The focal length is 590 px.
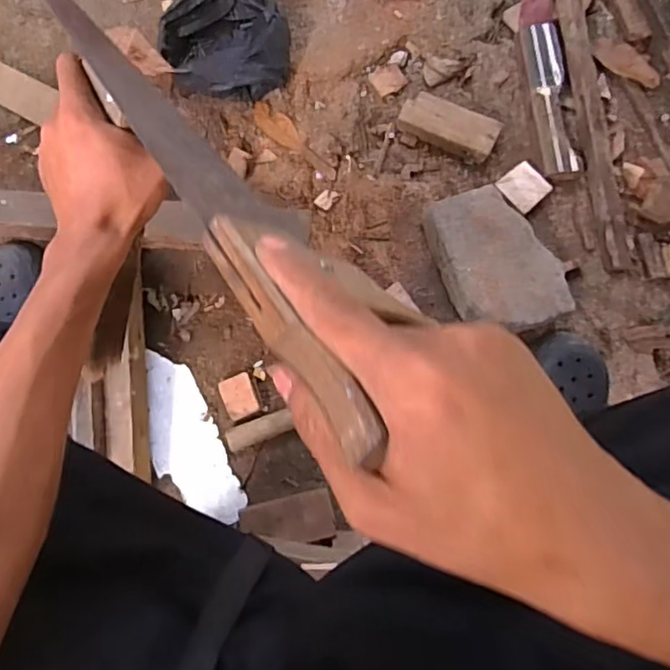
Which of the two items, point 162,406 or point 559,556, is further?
point 162,406

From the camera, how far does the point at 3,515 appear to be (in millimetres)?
299

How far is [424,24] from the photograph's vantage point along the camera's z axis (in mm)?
914

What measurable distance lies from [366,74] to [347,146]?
0.124 metres

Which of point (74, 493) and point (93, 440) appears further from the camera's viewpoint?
point (93, 440)

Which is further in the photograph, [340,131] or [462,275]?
[340,131]

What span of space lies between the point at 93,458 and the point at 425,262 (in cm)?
55.1

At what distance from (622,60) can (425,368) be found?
3.043 feet

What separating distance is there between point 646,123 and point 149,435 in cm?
85.8

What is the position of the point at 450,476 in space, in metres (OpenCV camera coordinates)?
(0.034, 0.043, 0.201)

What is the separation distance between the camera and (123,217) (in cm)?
35.5

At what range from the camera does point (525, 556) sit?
210 mm

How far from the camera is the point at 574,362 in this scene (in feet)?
2.663

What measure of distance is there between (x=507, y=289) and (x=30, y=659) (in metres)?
0.648

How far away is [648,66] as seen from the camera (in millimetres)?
920

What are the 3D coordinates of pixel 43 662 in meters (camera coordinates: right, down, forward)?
(-0.172, 0.189, 0.359)

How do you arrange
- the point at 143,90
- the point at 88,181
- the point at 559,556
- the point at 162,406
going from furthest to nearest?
the point at 162,406
the point at 88,181
the point at 143,90
the point at 559,556

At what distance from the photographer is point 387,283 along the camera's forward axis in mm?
864

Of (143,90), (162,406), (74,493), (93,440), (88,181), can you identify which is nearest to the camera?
(143,90)

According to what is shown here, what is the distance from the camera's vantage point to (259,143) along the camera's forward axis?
888mm

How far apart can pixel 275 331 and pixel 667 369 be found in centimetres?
82.4

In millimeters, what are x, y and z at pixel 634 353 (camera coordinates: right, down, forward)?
(398, 16, 876)

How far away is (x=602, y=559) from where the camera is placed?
21.2 cm
